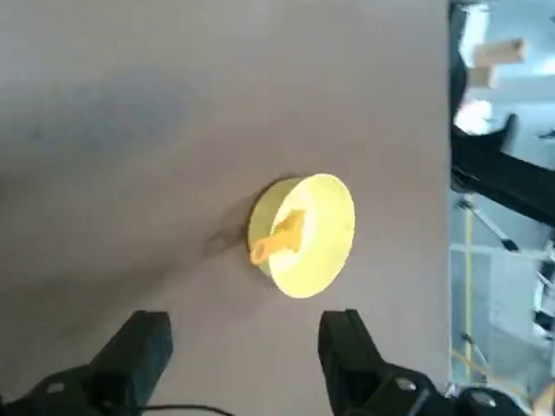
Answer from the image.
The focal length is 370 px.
Estimate how far from the lens the spot at (60,123) is.
22 cm from the camera.

Camera-to-spot at (323,209) range?
I'd say 39 cm.

What's the depth of the spot at (296,144) in this frame?
Close to 37 cm.

Distance from camera to the spot at (497,238): does it exceed 350 cm? Write 1 for yes and 0 for no.
0

Distance of the spot at (465,318) from the lens?
Around 295 cm.

Depth of the spot at (62,250) from the viewer?
Estimated at 24 cm.

What's the distance to the spot at (398,99) from the camera position?
It's 48 cm away.

